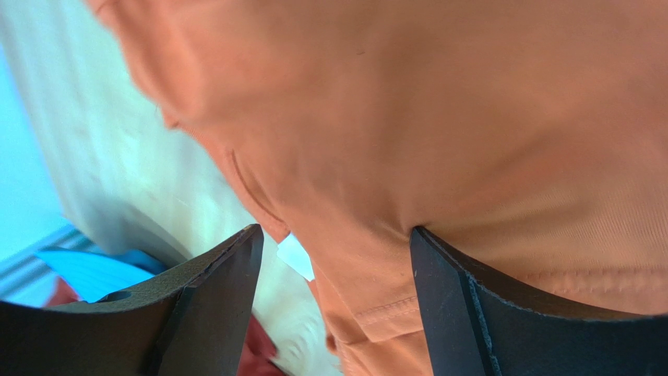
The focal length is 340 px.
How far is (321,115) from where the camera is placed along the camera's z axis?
0.459 feet

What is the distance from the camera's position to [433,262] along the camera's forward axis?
0.368 feet

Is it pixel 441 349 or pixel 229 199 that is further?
pixel 229 199

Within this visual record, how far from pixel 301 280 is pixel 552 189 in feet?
0.525

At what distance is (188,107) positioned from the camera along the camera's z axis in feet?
0.562

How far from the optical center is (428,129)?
12.1 centimetres

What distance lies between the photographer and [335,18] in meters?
0.118

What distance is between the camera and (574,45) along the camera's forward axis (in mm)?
90

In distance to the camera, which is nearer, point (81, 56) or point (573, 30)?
point (573, 30)

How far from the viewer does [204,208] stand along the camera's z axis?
0.239m

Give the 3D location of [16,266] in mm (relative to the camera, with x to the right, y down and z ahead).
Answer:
(-391, 91, 408)

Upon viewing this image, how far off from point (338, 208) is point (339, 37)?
71 mm

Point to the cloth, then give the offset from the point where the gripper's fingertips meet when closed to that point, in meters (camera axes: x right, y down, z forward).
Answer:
[439,118], offset (0.036, -0.044, -0.032)

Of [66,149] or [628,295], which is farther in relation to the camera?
[66,149]

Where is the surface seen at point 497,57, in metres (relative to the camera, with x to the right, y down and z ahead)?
(0.047, -0.040, 0.100)

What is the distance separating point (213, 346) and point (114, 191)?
278 millimetres

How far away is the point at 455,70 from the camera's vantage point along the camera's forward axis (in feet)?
0.353
